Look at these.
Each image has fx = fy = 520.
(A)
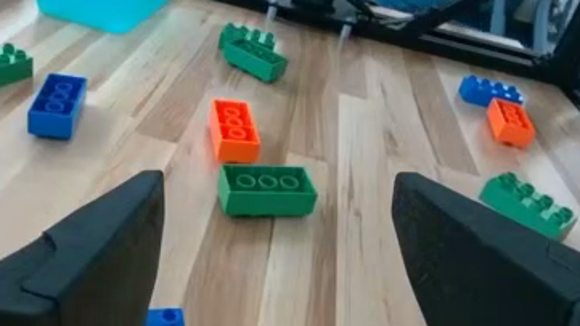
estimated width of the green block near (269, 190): 3.7 centimeters
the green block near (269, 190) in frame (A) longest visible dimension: 6.9 centimeters
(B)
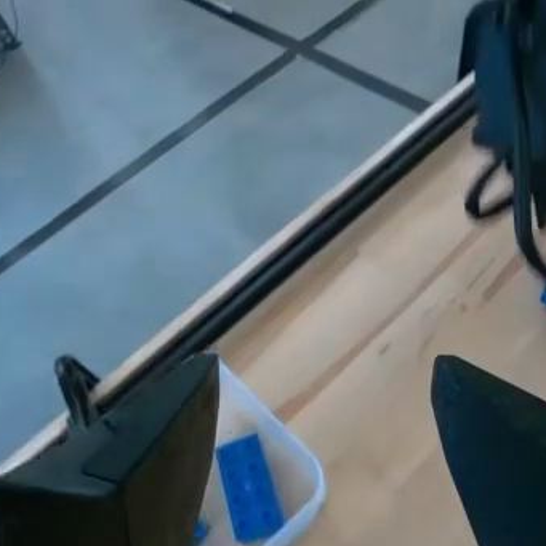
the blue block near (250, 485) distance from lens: 34.7 centimeters
